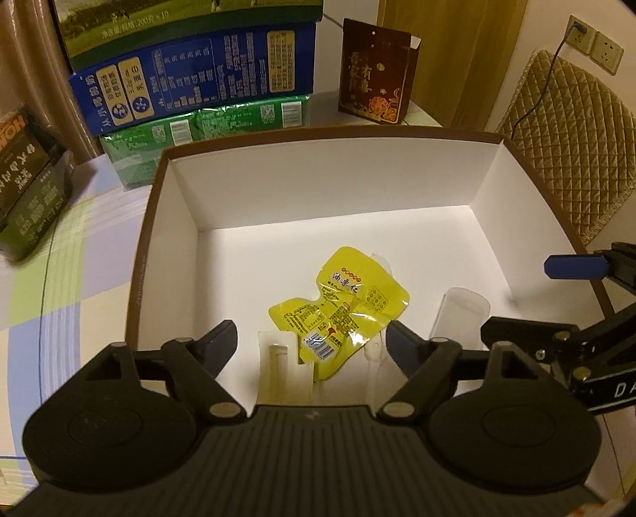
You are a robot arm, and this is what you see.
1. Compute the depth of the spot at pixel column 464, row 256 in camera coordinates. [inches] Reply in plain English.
Roughly 12.1 inches.
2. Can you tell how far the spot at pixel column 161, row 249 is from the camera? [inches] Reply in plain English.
Around 7.8 inches.
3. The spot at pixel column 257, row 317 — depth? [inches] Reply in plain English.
I'd estimate 10.4 inches.
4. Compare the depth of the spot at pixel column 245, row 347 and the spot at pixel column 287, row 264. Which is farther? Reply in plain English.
the spot at pixel column 287, row 264
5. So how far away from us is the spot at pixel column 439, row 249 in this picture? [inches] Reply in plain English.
12.3 inches from the camera.
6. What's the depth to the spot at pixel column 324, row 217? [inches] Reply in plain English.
I'd estimate 12.9 inches.
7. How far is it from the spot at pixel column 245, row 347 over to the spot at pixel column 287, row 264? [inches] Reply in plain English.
It's about 3.7 inches.
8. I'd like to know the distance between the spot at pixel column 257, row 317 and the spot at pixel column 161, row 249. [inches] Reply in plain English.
Close to 4.3 inches.
